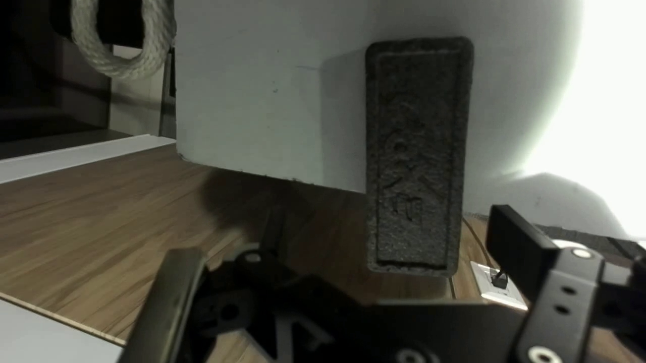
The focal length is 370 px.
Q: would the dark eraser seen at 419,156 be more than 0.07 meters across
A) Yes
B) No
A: B) No
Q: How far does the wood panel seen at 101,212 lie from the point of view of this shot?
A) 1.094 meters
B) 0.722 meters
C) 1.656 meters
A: B) 0.722 meters
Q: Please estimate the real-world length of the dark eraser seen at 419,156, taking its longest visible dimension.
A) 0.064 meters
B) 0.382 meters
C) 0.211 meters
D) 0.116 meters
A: D) 0.116 meters
